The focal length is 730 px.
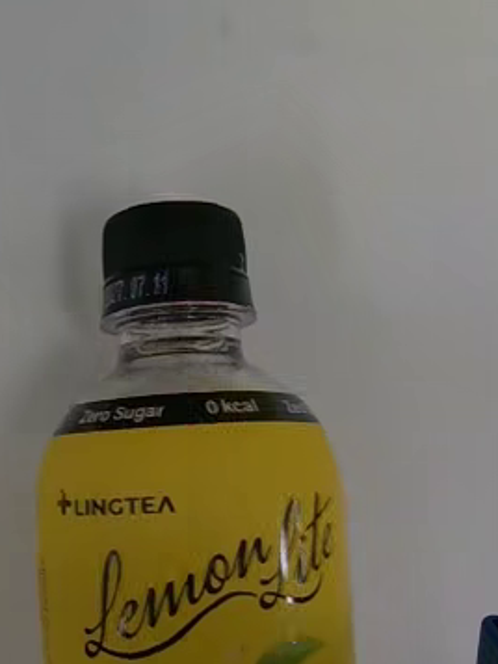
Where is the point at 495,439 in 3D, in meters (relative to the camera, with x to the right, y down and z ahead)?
(0.068, 0.030, 0.203)

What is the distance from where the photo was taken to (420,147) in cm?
21.6

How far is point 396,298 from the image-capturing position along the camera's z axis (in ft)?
0.67

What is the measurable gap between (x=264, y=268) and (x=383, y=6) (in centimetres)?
8.5

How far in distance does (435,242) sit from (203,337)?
94 millimetres

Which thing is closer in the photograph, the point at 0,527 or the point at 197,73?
the point at 0,527

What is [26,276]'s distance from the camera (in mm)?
181

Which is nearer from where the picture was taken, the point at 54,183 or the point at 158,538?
the point at 158,538

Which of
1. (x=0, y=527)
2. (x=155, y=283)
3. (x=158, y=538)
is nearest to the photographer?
(x=158, y=538)

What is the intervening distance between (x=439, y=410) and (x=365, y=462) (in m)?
0.03

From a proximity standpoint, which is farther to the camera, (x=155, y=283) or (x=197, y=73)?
(x=197, y=73)

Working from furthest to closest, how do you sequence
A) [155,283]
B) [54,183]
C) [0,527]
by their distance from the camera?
[54,183], [0,527], [155,283]

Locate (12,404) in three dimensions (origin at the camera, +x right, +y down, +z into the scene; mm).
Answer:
(-57, 17, 173)

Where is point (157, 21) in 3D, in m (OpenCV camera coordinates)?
(-0.024, -0.080, 0.202)

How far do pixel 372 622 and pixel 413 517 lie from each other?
30mm

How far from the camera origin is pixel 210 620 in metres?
0.12

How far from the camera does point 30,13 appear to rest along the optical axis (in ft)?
0.64

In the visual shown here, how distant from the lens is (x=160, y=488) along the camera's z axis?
4.73 inches

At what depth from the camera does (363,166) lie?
21.0 cm

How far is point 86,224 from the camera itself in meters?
0.19

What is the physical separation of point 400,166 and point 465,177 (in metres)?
0.02

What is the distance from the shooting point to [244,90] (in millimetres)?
205

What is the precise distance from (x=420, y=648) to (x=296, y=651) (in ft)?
0.27
